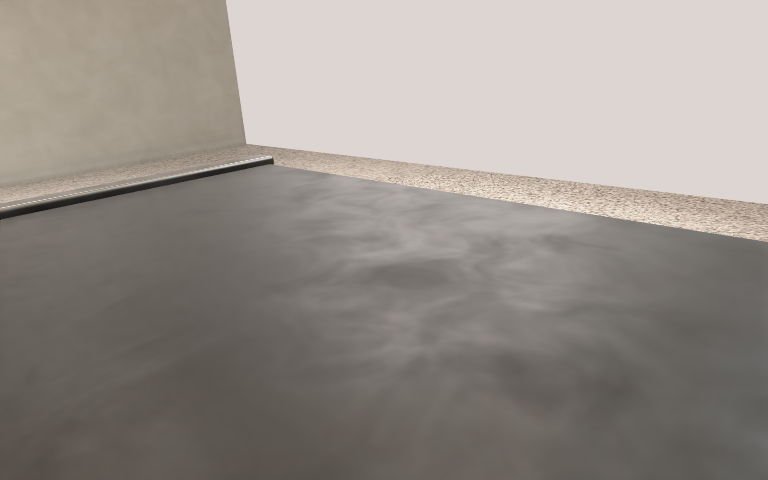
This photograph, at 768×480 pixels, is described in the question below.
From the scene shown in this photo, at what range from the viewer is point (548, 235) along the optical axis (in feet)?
1.137

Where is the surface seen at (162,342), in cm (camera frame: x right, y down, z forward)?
(-10.2, 4.7, 23.8)

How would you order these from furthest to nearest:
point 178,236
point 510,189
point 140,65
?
point 140,65 > point 510,189 > point 178,236

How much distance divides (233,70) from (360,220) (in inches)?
264.70

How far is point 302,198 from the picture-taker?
0.484 m

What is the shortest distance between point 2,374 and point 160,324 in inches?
2.55

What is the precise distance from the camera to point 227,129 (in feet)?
21.629

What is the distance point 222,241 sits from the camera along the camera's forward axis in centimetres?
37.5

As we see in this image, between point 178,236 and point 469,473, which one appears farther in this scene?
point 178,236

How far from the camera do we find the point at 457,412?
179 mm

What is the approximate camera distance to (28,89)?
5018mm

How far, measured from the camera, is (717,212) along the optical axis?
118.28 inches

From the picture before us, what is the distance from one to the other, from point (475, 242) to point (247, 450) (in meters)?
0.214

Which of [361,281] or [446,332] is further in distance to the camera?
[361,281]

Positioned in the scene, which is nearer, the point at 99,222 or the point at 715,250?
the point at 715,250

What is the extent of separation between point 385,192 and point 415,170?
4.217 m

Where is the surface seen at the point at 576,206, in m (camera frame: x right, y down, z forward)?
(1.227, -0.214, 3.285)

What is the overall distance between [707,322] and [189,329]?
237mm

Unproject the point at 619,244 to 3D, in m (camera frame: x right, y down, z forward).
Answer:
(0.148, 0.003, 0.323)

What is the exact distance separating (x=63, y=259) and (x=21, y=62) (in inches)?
231.26

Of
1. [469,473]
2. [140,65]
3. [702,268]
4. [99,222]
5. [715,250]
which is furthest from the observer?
[140,65]

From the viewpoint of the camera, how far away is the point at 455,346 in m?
0.220

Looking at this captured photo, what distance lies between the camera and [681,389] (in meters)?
0.184
